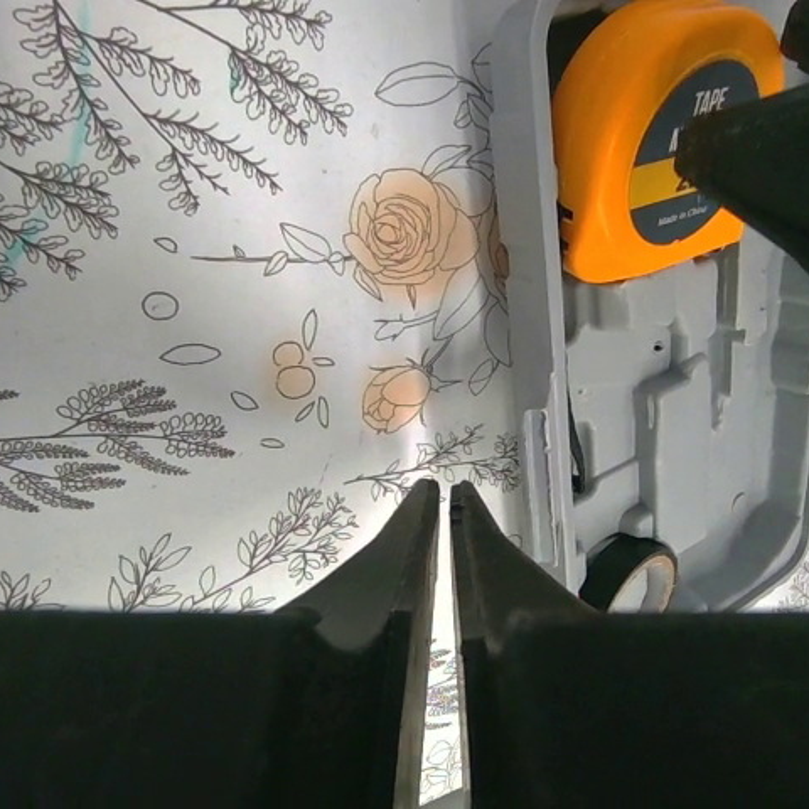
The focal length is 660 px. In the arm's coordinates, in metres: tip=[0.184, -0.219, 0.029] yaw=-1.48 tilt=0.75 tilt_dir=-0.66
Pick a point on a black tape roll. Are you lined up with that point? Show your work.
Black tape roll: pixel (631, 577)
Going straight down, the gripper lands at: (397, 462)
Gap right in the picture ≈ 0.064 m
Gap up in the picture ≈ -0.045 m
Picture right, in the arm's axes = (cos(yaw), sin(yaw)) = (cos(-1.48), sin(-1.48)) = (0.091, -0.996)
Picture up, in the arm's axes = (-sin(yaw), cos(yaw)) = (0.996, 0.091)
Move = gap right × picture right + gap up × picture up = 0.064 × (0.091, -0.996) + (-0.045) × (0.996, 0.091) = (-0.039, -0.068) m
Goal = tip + move = (0.184, -0.219) + (-0.039, -0.068) = (0.145, -0.287) m
Length of the move = √((-0.039)² + (-0.068)²) = 0.078 m
Lined up (within 0.02 m)? 0.078 ≥ 0.02, so no
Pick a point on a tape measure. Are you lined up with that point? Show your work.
Tape measure: pixel (664, 63)
Going straight down, the gripper lands at: (397, 462)
Gap right in the picture ≈ 0.042 m
Gap up in the picture ≈ 0.090 m
Picture right, in the arm's axes = (cos(yaw), sin(yaw)) = (cos(-1.48), sin(-1.48)) = (0.091, -0.996)
Picture up, in the arm's axes = (-sin(yaw), cos(yaw)) = (0.996, 0.091)
Move = gap right × picture right + gap up × picture up = 0.042 × (0.091, -0.996) + 0.090 × (0.996, 0.091) = (0.093, -0.034) m
Goal = tip + move = (0.184, -0.219) + (0.093, -0.034) = (0.277, -0.253) m
Length of the move = √(0.093² + (-0.034)²) = 0.099 m
Lined up (within 0.02 m)? 0.099 ≥ 0.02, so no
